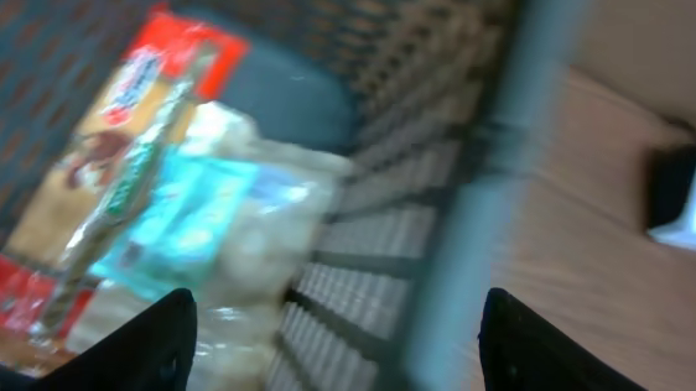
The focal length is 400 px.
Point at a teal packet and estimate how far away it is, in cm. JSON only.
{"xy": [160, 256], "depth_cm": 32.5}
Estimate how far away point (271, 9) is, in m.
0.355
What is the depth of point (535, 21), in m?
0.173
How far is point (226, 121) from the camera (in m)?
0.380
